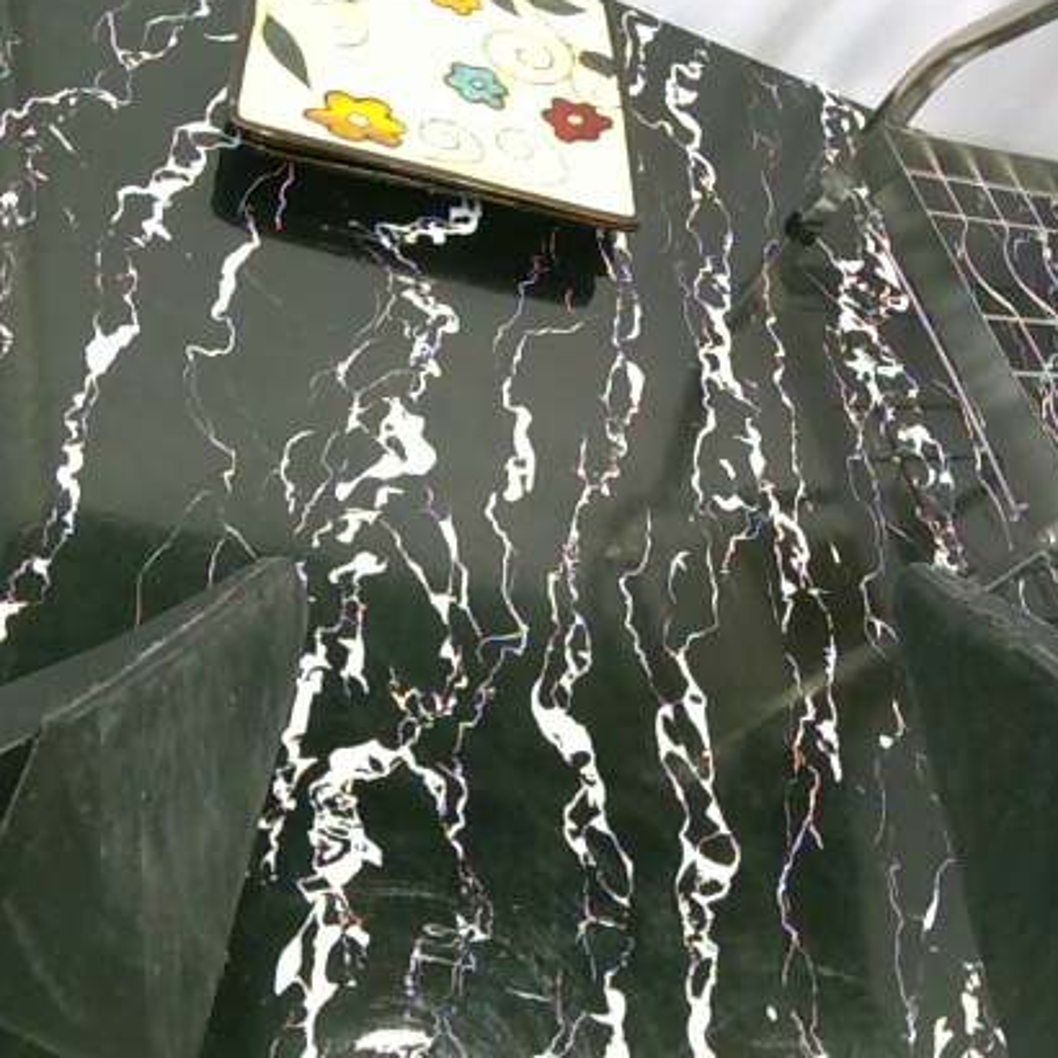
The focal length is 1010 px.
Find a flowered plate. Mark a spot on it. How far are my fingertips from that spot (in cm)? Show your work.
Where the fingertips would meet: at (607, 578), depth ≈ 14.9 cm
Flowered plate: at (414, 58), depth ≈ 54.5 cm
Forward = object depth - fingertip depth = 54.5 - 14.9 = 39.6 cm
Right of the fingertips ≈ -11.0 cm
Down from the fingertips ≈ -23.1 cm
Total distance = sqrt(forward^2 + right^2 + down^2) = sqrt(39.6^2 + (-11.0)^2 + (-23.1)^2) = 47.1 cm
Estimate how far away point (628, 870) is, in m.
0.380
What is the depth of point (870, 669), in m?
0.479
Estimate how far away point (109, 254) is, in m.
0.430
